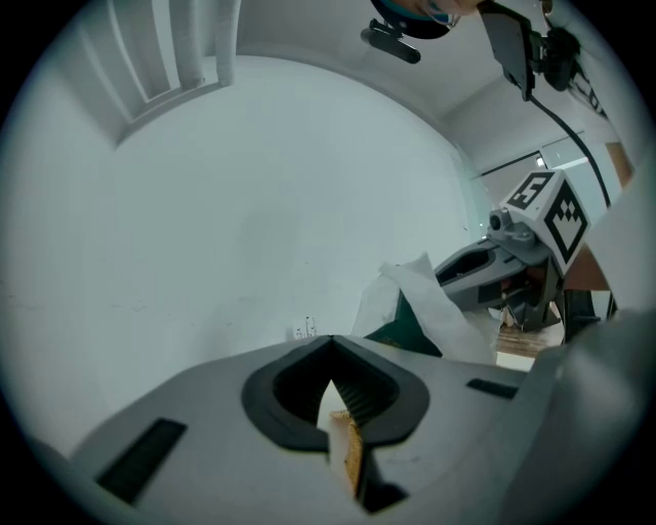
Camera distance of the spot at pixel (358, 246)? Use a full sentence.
The photo places the spot at pixel (358, 246) at a depth of 55.0 centimetres.

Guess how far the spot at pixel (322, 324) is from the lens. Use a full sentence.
The spot at pixel (322, 324) sits 48.7 centimetres from the camera.

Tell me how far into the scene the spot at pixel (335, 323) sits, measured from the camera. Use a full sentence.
Measured from the camera, the spot at pixel (335, 323) is 50.2 centimetres away.

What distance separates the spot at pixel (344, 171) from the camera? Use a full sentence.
Measured from the camera, the spot at pixel (344, 171) is 56.0 centimetres away.

